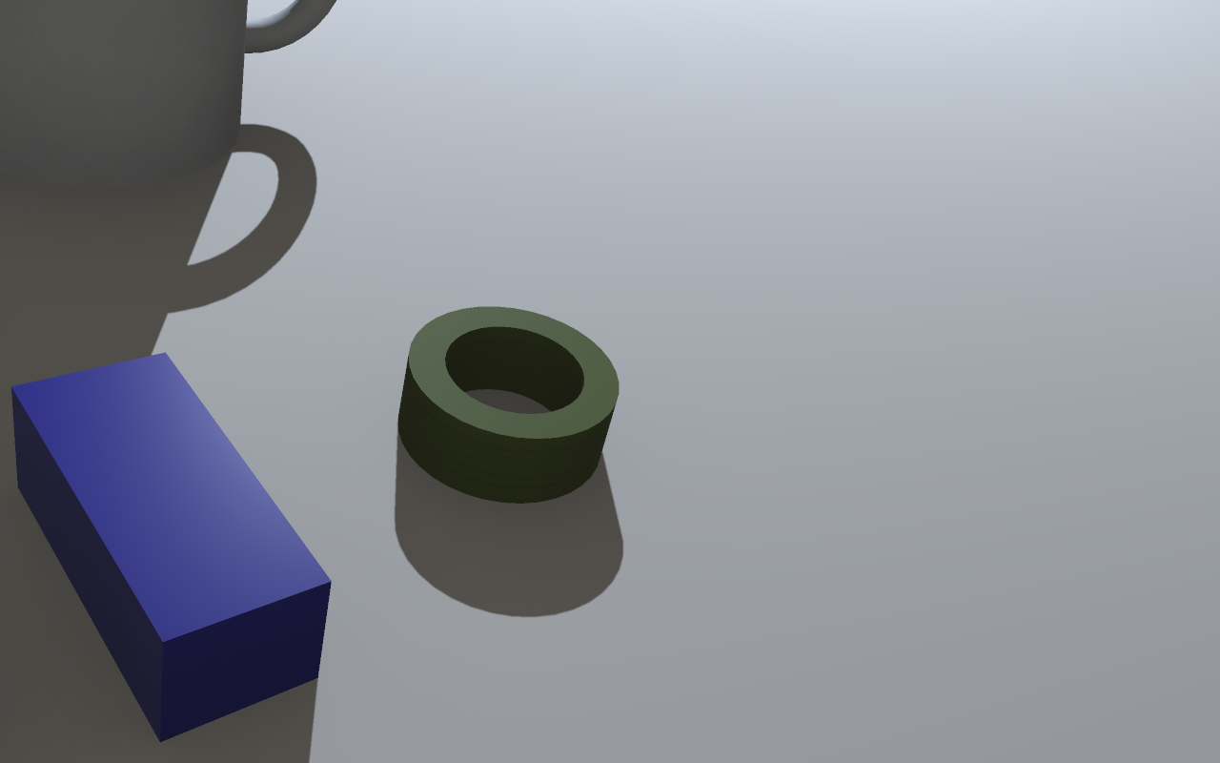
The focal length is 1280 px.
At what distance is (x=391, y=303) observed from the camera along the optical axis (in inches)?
13.06

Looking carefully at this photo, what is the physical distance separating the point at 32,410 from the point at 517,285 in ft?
0.477

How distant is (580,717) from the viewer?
24.0 centimetres

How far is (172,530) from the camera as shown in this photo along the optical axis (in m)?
0.220

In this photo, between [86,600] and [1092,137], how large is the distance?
45.5 cm

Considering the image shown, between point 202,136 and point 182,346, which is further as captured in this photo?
point 202,136

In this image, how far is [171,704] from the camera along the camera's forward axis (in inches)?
8.33

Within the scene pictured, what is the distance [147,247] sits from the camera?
327 millimetres

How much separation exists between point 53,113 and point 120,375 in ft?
0.377

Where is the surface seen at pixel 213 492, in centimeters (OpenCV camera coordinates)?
(-7.1, 2.0, 22.9)

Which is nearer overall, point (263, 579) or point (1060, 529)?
point (263, 579)

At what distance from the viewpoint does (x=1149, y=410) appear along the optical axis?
0.376 metres

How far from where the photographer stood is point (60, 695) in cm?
21.9

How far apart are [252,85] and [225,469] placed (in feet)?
0.696

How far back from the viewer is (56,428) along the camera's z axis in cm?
23.3

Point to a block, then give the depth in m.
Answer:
(169, 542), 0.217 m

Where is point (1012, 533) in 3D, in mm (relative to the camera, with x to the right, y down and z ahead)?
(99, 37, 314)

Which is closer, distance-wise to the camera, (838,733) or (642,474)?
(838,733)
